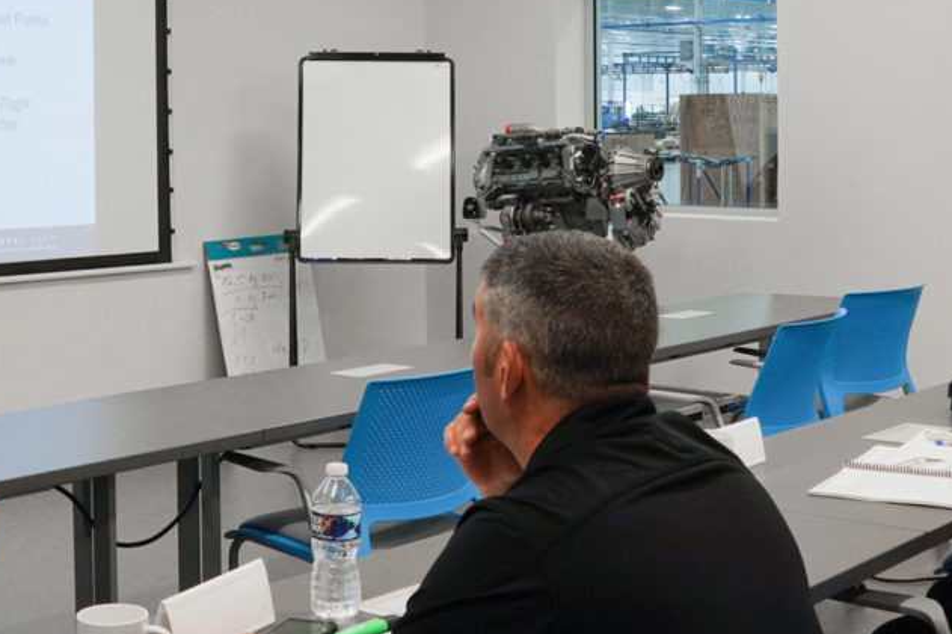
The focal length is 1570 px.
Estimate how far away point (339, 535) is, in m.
2.105
